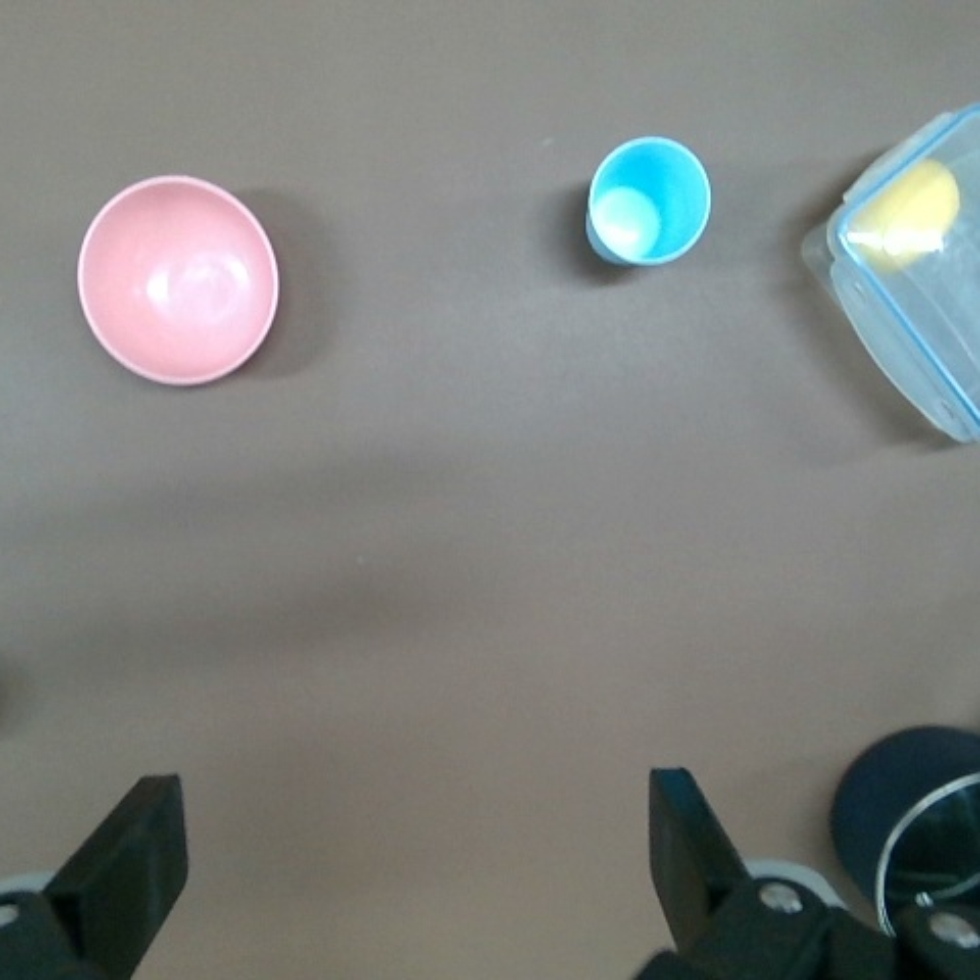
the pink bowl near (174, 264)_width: 0.134 m
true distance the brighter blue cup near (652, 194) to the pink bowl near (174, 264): 0.344 m
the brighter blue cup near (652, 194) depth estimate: 0.558 m
